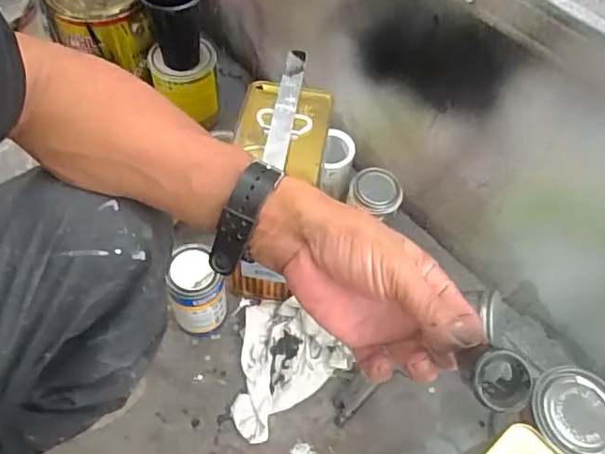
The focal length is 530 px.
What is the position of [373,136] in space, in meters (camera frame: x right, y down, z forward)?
(0.110, -0.140, 0.824)

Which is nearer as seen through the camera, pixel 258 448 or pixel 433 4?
pixel 433 4

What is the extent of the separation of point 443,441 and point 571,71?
18.44 inches

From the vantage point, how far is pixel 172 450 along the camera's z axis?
2.186 ft

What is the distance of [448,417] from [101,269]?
518 mm

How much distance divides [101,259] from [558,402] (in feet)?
1.683

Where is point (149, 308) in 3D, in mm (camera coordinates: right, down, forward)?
(-116, 61, 401)

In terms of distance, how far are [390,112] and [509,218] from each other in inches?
8.74

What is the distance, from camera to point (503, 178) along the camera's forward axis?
2.245 ft

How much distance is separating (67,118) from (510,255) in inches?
24.30

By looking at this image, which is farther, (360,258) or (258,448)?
(258,448)

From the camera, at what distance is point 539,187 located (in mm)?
650

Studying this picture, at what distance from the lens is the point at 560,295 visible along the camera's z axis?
0.726m

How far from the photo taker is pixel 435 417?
70.4cm

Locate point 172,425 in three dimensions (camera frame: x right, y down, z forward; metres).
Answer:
(-0.167, 0.253, 0.680)

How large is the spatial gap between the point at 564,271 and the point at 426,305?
48.7 cm

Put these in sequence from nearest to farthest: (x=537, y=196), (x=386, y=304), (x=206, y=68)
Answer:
(x=386, y=304)
(x=537, y=196)
(x=206, y=68)

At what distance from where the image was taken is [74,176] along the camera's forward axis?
0.357 m

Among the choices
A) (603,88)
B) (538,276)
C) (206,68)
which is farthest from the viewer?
(206,68)

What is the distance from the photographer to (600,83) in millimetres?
476

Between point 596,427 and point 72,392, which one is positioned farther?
point 596,427

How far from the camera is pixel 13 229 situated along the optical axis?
14.28 inches

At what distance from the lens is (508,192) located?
0.691 meters
